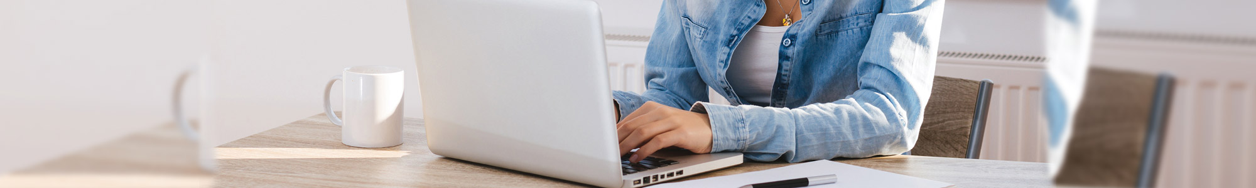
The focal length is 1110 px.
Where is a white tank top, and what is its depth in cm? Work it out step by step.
Location: (756, 64)
Endpoints: (746, 100), (766, 26)
Size in pixels = √((766 - 746)² + (100 - 26)²) = 77 px
Real size ≈ 12.1 cm
Depth = focal length · real size / size in pixels = 1110 · 12.1 / 77 = 174.4 cm
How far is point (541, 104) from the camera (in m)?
1.151
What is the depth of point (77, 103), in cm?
53.7
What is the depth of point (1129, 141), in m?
0.531
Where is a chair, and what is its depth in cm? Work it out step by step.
Location: (953, 118)
Endpoints: (936, 155), (973, 80)
Size in pixels = √((973 - 936)² + (155 - 80)²) = 84 px
Real size ≈ 12.7 cm
Depth = focal length · real size / size in pixels = 1110 · 12.7 / 84 = 167.8 cm
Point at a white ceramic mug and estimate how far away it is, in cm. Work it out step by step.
Location: (369, 105)
Endpoints: (368, 146), (369, 66)
Size in pixels = √((369 - 368)² + (146 - 66)²) = 80 px
Real size ≈ 9.9 cm
Depth = focal length · real size / size in pixels = 1110 · 9.9 / 80 = 137.4 cm
